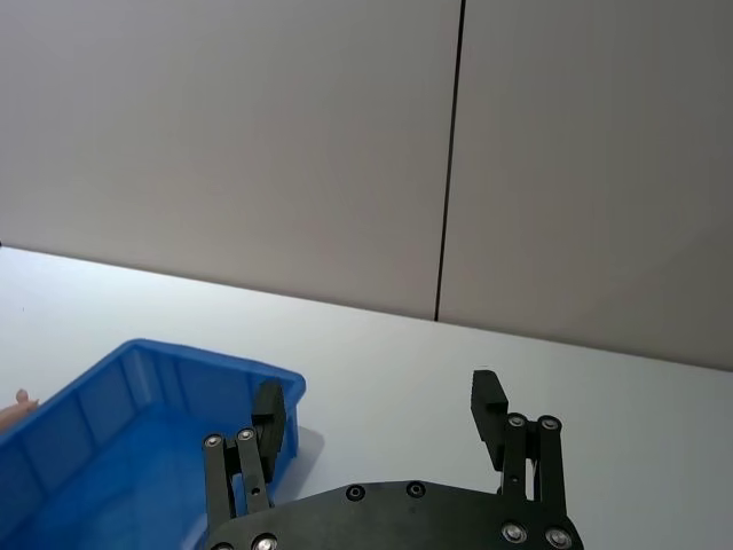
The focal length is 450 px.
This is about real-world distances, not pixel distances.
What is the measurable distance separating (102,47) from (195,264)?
302 millimetres

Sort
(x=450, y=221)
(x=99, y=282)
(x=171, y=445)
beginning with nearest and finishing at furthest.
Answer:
(x=171, y=445) < (x=450, y=221) < (x=99, y=282)

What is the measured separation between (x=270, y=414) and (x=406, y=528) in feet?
0.23

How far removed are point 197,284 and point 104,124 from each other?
9.87 inches

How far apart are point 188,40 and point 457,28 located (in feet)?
1.02

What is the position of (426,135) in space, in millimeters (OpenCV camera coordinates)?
(68, -153, 491)

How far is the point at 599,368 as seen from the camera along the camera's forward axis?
1.623ft

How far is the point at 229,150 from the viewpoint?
1.880 ft

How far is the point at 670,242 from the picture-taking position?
45.8 cm

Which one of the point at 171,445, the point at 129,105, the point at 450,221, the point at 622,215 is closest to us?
the point at 171,445

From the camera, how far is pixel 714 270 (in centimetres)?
45.7

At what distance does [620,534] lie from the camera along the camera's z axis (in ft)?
1.07

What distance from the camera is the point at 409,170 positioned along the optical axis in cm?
51.4

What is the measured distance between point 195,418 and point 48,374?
0.20 meters

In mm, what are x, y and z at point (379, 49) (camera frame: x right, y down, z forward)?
(16, -236, 468)

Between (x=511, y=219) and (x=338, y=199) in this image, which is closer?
(x=511, y=219)

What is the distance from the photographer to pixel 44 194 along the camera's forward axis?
0.70 m

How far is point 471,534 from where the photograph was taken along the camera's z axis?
100 millimetres

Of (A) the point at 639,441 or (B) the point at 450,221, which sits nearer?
(A) the point at 639,441

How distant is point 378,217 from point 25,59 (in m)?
0.52

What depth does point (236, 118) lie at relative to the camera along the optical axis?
21.69 inches

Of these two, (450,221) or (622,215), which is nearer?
(622,215)

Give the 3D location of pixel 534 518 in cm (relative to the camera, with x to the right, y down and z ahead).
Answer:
(3.9, 5.6, 10.2)
